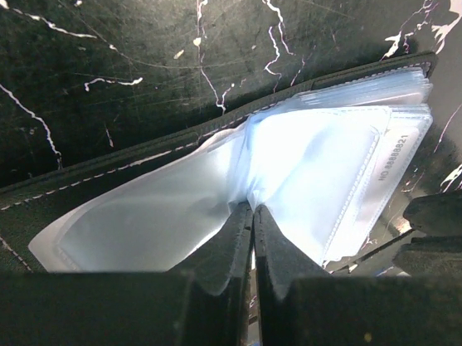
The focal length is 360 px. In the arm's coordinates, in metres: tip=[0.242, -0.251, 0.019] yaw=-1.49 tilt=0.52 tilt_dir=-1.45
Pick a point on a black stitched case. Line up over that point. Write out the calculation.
Black stitched case: pixel (8, 215)
Where the gripper would land: (246, 202)
Error right in the image ≈ -0.072 m
Error up in the image ≈ 0.046 m (measured in the arm's xy plane; from this camera angle, the point appears below the landing spot)
Image right, in the arm's axes = (cos(yaw), sin(yaw)) = (cos(-1.49), sin(-1.49)) = (0.081, -0.997)
Image up, in the arm's axes = (-sin(yaw), cos(yaw)) = (0.997, 0.081)
Move = error right × image right + error up × image up = -0.072 × (0.081, -0.997) + 0.046 × (0.997, 0.081) = (0.040, 0.076) m
New position = tip + move = (0.242, -0.251) + (0.040, 0.076) = (0.282, -0.175) m
Distance to move = √(0.040² + 0.076²) = 0.086 m
Lined up before moving (within 0.02 m)? 0.086 ≥ 0.02, so no
